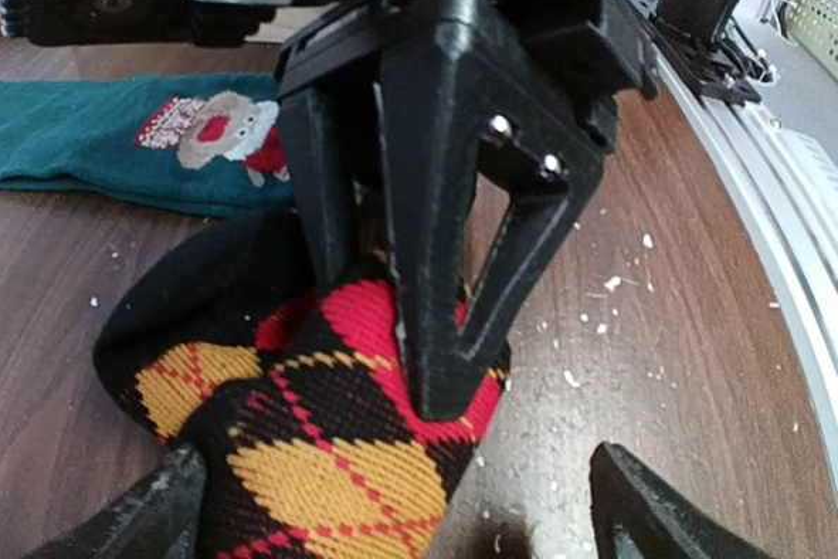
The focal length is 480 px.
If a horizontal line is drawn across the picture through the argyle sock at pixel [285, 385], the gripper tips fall below it.
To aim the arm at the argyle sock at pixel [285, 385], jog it 2.2 cm left and 2.4 cm up.
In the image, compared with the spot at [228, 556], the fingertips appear higher.
